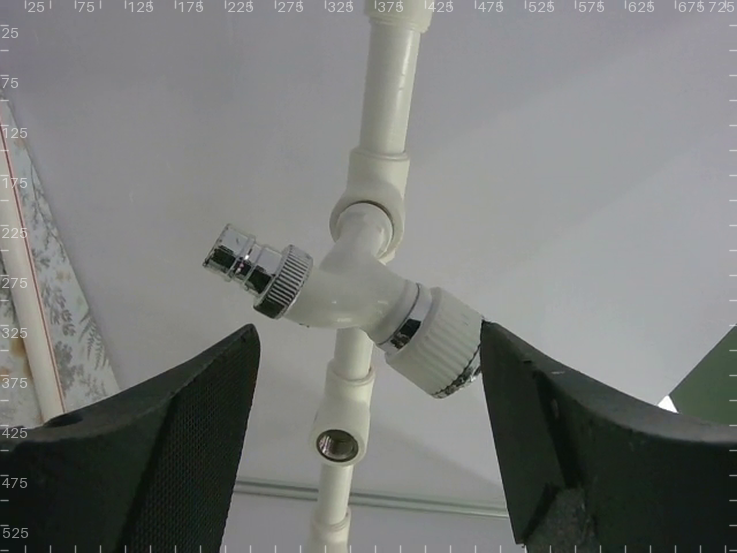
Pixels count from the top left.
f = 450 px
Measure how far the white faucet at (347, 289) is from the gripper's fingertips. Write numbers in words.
two centimetres
